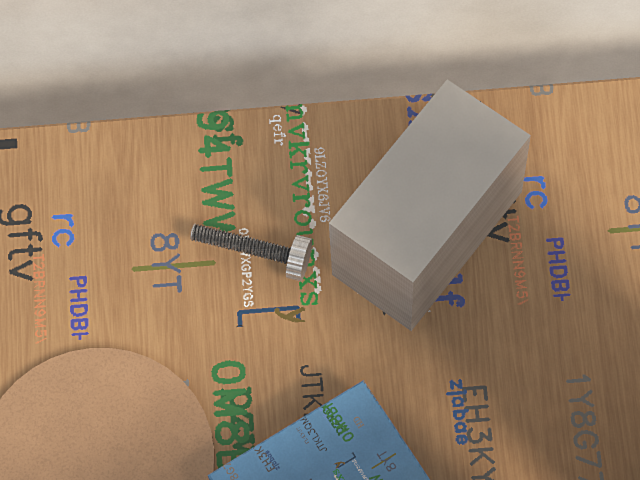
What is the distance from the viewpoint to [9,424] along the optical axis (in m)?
0.896

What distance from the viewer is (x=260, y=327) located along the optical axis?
2.995 feet

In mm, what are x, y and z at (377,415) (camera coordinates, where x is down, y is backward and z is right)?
(72, -870, 24)

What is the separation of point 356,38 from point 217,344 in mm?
183

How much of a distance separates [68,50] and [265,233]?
0.146 meters

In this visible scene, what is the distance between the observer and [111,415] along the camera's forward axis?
89.6 cm

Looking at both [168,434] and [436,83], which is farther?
[436,83]

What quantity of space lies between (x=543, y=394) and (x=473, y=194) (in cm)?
9.6

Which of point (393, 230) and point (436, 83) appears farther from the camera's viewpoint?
point (436, 83)

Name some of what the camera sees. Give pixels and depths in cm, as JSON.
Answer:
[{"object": "block", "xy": [428, 204], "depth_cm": 86.6}]

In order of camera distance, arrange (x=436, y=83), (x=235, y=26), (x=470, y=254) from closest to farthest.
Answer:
(x=470, y=254), (x=235, y=26), (x=436, y=83)

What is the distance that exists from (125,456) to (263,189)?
0.446 feet

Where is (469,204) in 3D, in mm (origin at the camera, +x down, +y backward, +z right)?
(-15, -866, 61)

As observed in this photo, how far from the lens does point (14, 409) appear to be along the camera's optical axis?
0.898 metres

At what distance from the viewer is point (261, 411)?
2.949 feet

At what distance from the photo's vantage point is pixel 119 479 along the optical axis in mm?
886

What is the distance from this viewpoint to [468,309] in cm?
91.3

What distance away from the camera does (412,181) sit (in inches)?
34.26
